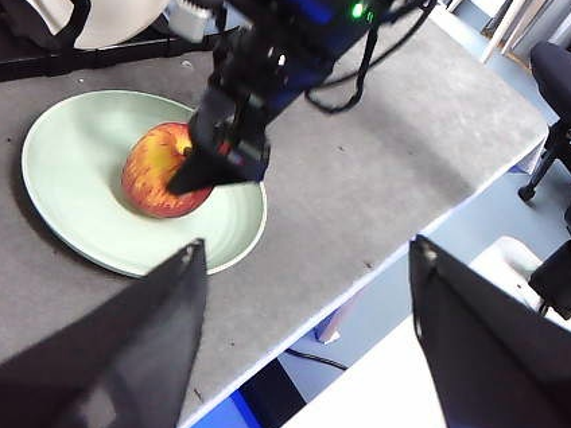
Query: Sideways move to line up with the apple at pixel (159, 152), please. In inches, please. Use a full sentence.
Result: The side-to-side move that centers the gripper on the apple at pixel (159, 152) is 4.4 in left.
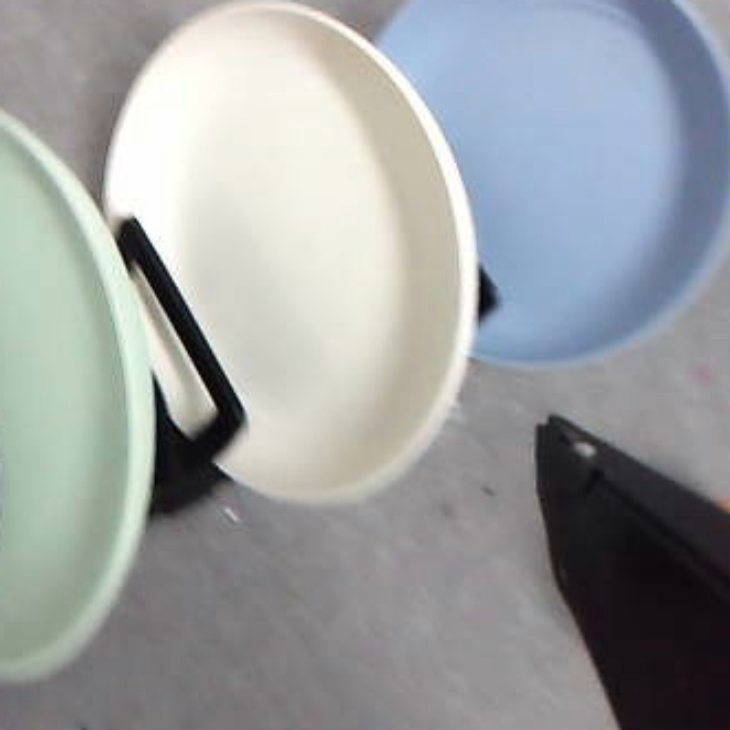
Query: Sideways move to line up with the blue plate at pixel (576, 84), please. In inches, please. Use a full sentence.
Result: The side-to-side move that centers the gripper on the blue plate at pixel (576, 84) is 5.8 in right.
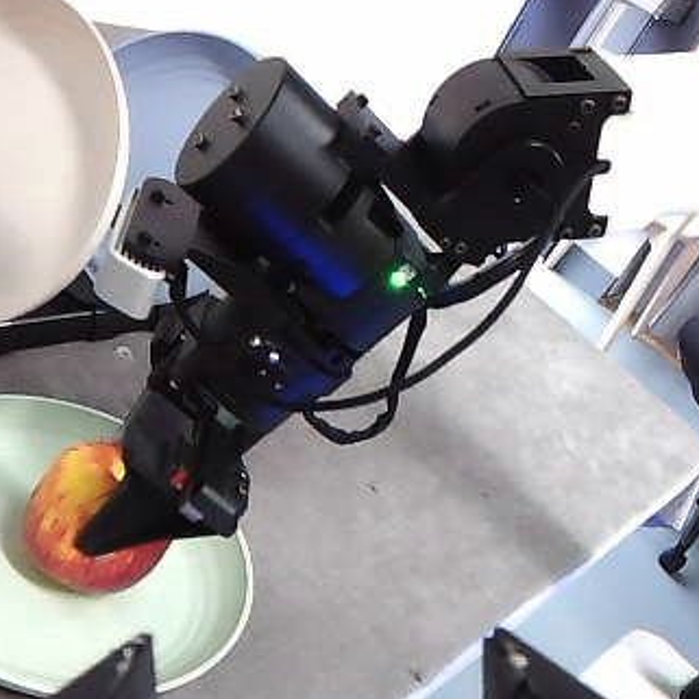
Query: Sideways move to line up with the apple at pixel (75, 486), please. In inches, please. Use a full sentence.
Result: The side-to-side move that centers the gripper on the apple at pixel (75, 486) is 4.4 in left.
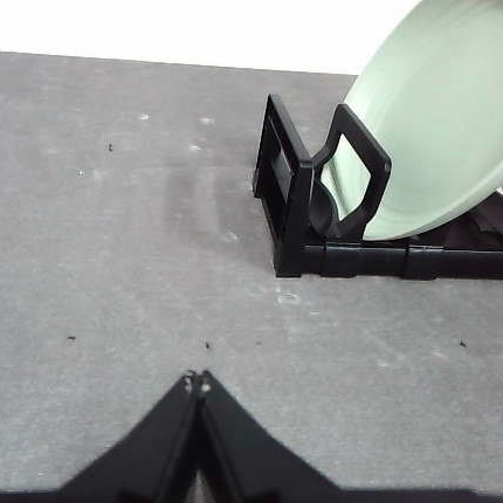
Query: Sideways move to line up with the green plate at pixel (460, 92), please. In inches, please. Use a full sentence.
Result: The side-to-side move that centers the gripper on the green plate at pixel (460, 92) is 6.7 in right.
